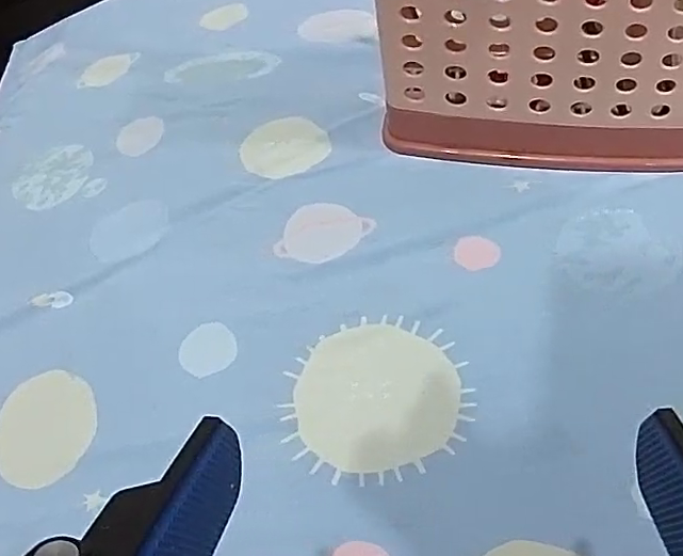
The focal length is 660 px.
Between the blue planet-print tablecloth near <390, 299> and point <145, 217>, the nearer to the camera turns out to be the blue planet-print tablecloth near <390, 299>.
Of the two, point <543, 395> and point <39, 152>, the one nearest the camera is point <543, 395>.
distance from point <39, 152> to the blue planet-print tablecloth near <390, 299> is roughly 0.24 metres
The pink perforated utensil holder near <570, 32> sits 0.24 metres from the camera.
The distance between the lens and point <364, 481> is 0.22 metres.
The z-distance from the camera to point <556, 547> is 0.19 metres.
The 3D distance between the pink perforated utensil holder near <570, 32> and point <115, 421> comes to 0.24 metres.
